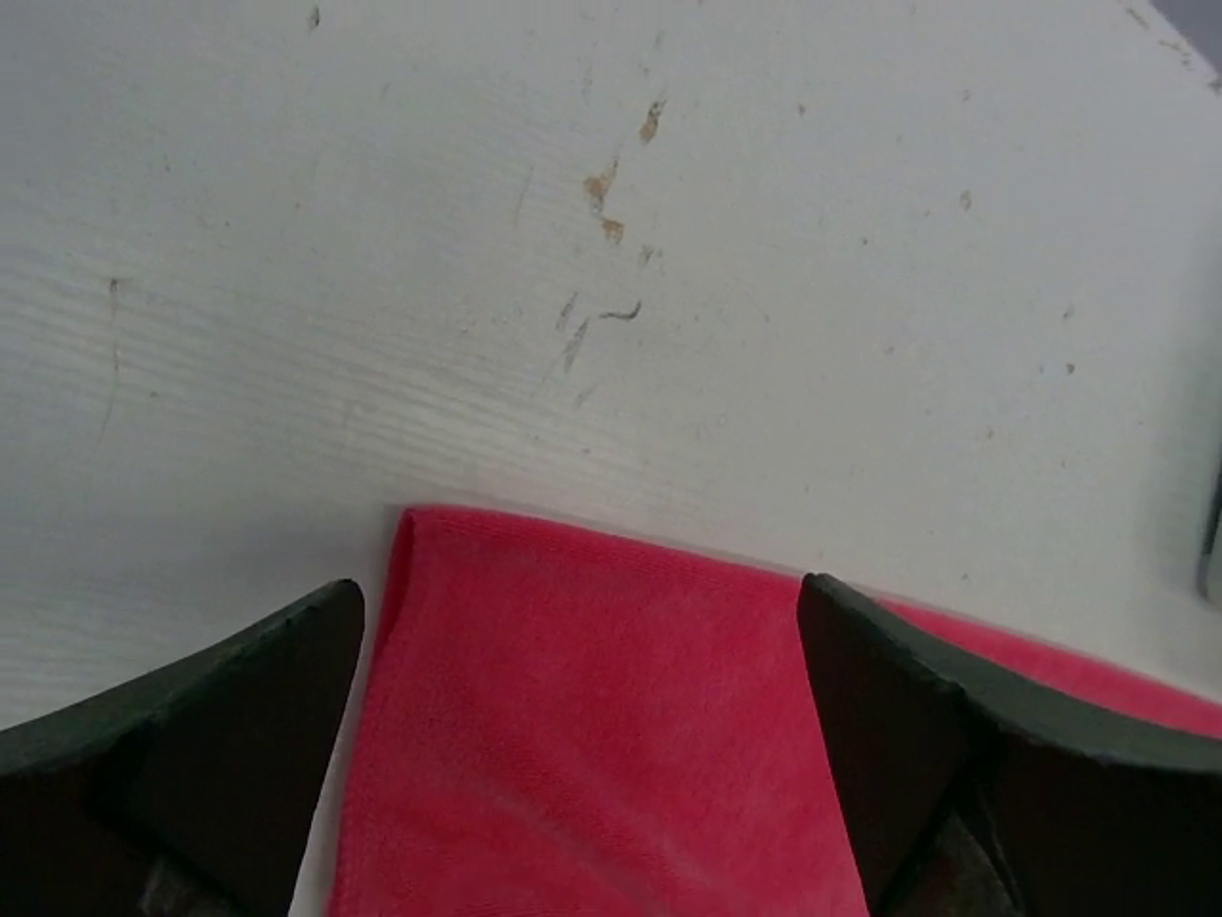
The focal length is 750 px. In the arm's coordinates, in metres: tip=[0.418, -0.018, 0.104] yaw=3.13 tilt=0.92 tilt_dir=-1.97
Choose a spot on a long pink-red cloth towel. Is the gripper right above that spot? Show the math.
Long pink-red cloth towel: at (587, 736)
Where the gripper would land: (465, 542)
Offset right in the image ≈ 0.039 m
Offset up in the image ≈ -0.066 m
Image right, in the arm's axes = (cos(yaw), sin(yaw)) = (cos(3.13), sin(3.13)) = (-1.000, 0.012)
Image up, in the arm's axes = (-sin(yaw), cos(yaw)) = (-0.012, -1.000)
Move = offset right * image right + offset up * image up = 0.039 * (-1.000, 0.012) + (-0.066) * (-0.012, -1.000) = (-0.038, 0.066) m
Target = tip + move = (0.418, -0.018) + (-0.038, 0.066) = (0.380, 0.048) m
Distance to move = sqrt((-0.038)^2 + 0.066^2) = 0.076 m
Lined up (within 0.02 m)? 0.076 >= 0.02, so no
